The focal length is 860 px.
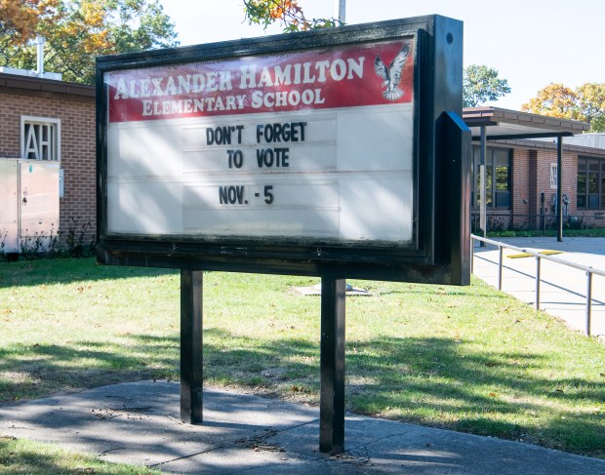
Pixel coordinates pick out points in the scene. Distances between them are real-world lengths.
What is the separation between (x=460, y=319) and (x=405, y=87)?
6634 mm

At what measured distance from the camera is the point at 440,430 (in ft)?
19.0

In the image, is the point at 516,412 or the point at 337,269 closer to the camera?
the point at 337,269

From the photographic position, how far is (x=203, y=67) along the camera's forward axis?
557 cm

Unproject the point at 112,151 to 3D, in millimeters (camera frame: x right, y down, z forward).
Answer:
(-1347, -609, 6129)

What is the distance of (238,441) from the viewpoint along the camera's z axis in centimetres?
553

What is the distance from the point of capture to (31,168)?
18688 mm

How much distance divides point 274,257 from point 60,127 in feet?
54.1

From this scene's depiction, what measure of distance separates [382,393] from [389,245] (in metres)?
2.39

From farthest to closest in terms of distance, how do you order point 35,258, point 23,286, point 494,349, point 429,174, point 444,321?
1. point 35,258
2. point 23,286
3. point 444,321
4. point 494,349
5. point 429,174

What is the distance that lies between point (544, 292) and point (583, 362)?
5.99 meters

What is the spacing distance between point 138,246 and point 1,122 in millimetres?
14618

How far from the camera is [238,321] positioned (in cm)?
1046

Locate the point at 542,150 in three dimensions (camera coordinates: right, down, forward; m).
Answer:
(10.88, -3.94, 39.22)

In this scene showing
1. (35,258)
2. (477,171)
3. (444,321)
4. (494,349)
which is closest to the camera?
(494,349)

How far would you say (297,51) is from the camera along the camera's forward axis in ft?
16.8

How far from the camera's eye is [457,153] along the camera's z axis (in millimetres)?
4605

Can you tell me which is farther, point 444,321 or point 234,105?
point 444,321

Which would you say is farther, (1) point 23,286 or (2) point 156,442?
(1) point 23,286

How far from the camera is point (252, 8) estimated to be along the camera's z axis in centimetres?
1296

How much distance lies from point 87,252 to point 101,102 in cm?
1448

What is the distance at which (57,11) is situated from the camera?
148ft

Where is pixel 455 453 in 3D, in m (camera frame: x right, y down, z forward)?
(0.93, 1.31, 5.26)
